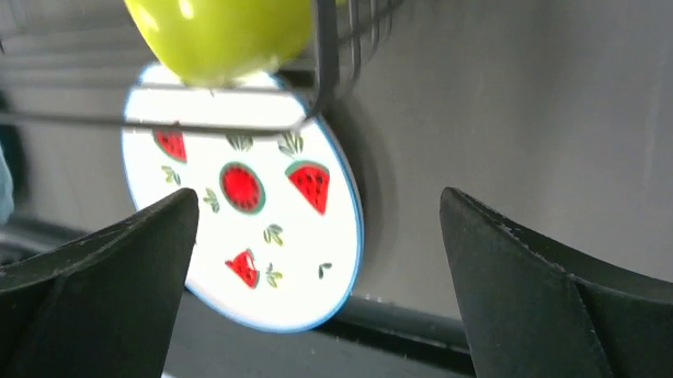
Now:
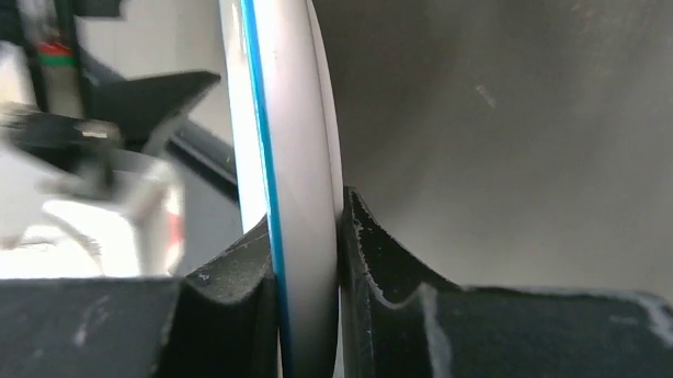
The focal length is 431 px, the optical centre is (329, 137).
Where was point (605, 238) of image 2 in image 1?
[435, 233]
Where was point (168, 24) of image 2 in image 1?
[117, 184]
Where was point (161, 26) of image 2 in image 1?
[113, 187]
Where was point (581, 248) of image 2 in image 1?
[427, 244]
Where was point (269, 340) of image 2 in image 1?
on the gripper
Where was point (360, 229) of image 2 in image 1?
on the gripper
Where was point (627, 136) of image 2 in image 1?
[415, 169]
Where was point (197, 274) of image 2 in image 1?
on the gripper
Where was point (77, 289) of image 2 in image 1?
on the gripper
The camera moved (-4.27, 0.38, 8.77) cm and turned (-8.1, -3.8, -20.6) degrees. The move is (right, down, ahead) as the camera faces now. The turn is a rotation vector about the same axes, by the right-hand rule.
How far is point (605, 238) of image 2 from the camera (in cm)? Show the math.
Same point in image 1: (435, 233)
Lens distortion: small
Without the rotation = (435, 233) rotated by (8.1, 3.8, 20.6) degrees = (432, 208)
Disparity in x = 432 − 605 = -173 px
Pixels from centre = 432 − 329 = 103 px
Depth = (focal length × move right − pixels from centre × move ahead) ÷ disparity = (431 × (-4.27) − 103 × 8.77) ÷ (-173) = (-1840.37 − 903.31) ÷ (-173) = -2743.68 ÷ (-173) = 15.9 cm
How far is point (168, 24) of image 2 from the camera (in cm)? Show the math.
Same point in image 1: (117, 184)
Lens distortion: small
Without the rotation = (117, 184) rotated by (8.1, 3.8, 20.6) degrees = (157, 53)
Disparity in y = 53 − 24 = 29 px
Pixels from centre = 53 − 137 = -84 px
Depth = (focal length × move down − pixels from centre × move ahead) ÷ disparity = (431 × 0.38 − (-84) × 8.77) ÷ 29 = (163.78 − (-736.68)) ÷ 29 = 900.46 ÷ 29 = 31.1 cm
